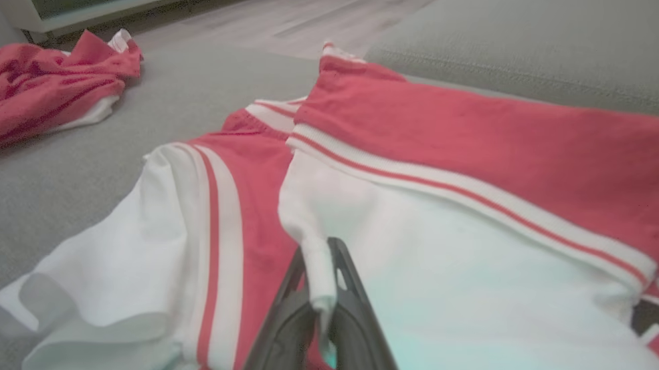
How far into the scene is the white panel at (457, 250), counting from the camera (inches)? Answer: About 5.0 in
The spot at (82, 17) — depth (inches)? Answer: About 66.0 in
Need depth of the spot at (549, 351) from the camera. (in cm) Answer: About 9.5 cm
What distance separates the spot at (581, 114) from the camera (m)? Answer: About 0.140 m
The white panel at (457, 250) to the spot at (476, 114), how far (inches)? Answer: About 3.2 in
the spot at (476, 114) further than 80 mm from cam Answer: Yes
